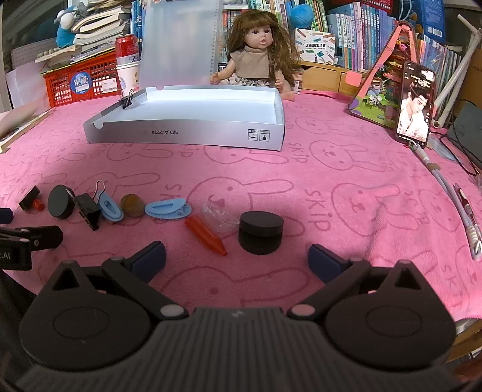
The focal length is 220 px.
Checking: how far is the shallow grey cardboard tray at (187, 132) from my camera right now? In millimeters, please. 271 mm
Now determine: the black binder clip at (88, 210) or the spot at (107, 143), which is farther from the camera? the spot at (107, 143)
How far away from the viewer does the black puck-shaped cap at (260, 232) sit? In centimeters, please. 15.3 cm
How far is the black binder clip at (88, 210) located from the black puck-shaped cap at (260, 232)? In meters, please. 0.142 m
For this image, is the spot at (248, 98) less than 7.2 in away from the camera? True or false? false
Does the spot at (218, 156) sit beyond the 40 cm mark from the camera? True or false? false
